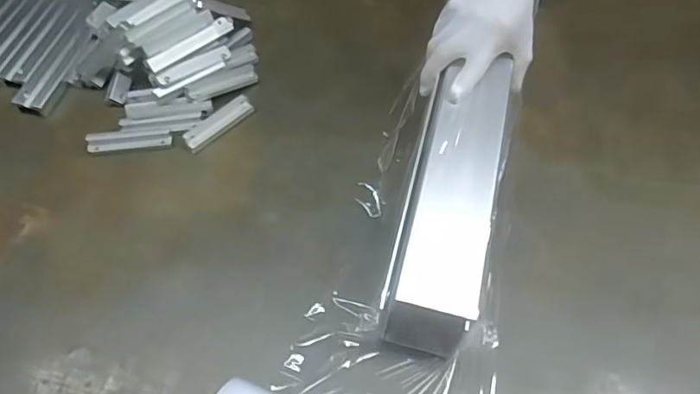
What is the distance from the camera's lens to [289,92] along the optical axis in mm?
729

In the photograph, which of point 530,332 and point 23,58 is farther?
point 23,58

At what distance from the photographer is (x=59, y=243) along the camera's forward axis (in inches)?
23.58

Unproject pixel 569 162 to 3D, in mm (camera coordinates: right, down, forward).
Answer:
(276, -44, 677)

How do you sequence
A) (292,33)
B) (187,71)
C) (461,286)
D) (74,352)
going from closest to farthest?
(461,286), (74,352), (187,71), (292,33)

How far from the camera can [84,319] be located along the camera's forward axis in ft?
1.812

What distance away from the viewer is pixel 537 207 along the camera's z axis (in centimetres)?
60.9

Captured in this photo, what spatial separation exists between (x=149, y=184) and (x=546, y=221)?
1.511ft

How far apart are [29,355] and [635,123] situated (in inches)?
30.03

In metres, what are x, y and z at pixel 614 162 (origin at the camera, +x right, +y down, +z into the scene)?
(0.330, -0.043, 0.669)

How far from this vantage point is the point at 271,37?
80.4cm

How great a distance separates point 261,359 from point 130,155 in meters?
0.306

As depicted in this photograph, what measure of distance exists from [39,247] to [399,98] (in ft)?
1.537

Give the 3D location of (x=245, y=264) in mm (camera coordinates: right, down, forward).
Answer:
(-115, 74, 588)

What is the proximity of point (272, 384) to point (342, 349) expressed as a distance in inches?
2.99

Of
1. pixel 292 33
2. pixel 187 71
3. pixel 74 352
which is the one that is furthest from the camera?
pixel 292 33

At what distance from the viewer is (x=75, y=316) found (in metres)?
0.554

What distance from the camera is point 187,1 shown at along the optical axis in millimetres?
693

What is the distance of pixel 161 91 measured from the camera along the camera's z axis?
0.670 metres

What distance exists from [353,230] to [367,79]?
244 millimetres

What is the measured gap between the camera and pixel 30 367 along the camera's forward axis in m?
0.527

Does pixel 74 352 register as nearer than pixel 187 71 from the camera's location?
Yes
